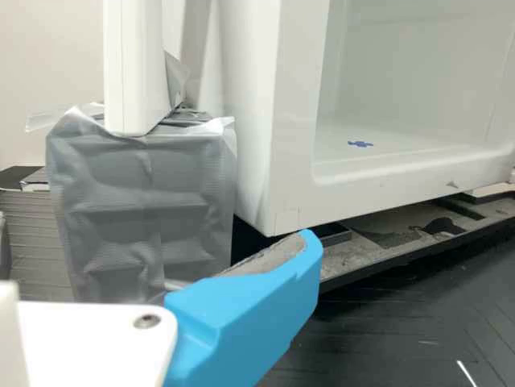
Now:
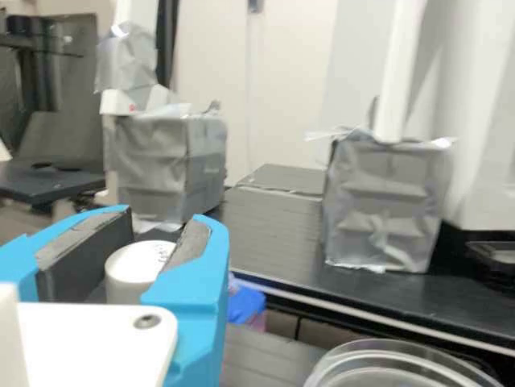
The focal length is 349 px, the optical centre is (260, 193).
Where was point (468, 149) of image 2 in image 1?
[259, 129]
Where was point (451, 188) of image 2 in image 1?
[249, 182]
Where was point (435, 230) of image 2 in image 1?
[229, 247]
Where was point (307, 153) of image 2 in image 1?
hidden
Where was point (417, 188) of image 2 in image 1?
[191, 196]
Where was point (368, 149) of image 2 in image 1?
[99, 147]
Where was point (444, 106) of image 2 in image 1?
[230, 66]
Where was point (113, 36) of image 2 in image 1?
out of view
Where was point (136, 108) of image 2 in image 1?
out of view
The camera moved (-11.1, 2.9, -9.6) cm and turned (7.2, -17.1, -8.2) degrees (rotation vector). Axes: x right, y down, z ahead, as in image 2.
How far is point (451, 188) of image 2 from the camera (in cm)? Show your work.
In image 1: (249, 182)
Lens distortion: small
With the camera's turn undone = (249, 182) rotated by (-7.2, 17.1, 8.2) degrees = (354, 233)
Shift in x = 354 - 451 = -97 px
Pixels from centre = 354 - 260 = 94 px
Depth = (focal length * move right - pixels from centre * move ahead) / shift = (349 * (-11.1) - 94 * (-9.6)) / (-97) = (-3873.9 - (-902.4)) / (-97) = -2971.5 / (-97) = 30.6 cm
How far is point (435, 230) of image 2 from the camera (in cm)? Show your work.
In image 1: (229, 247)
Lens distortion: small
With the camera's turn undone = (229, 247) rotated by (-7.2, 17.1, 8.2) degrees = (324, 297)
Shift in x = 324 - 435 = -111 px
Pixels from centre = 324 - 260 = 64 px
Depth = (focal length * move right - pixels from centre * move ahead) / shift = (349 * (-11.1) - 64 * (-9.6)) / (-111) = (-3873.9 - (-614.4)) / (-111) = -3259.5 / (-111) = 29.4 cm
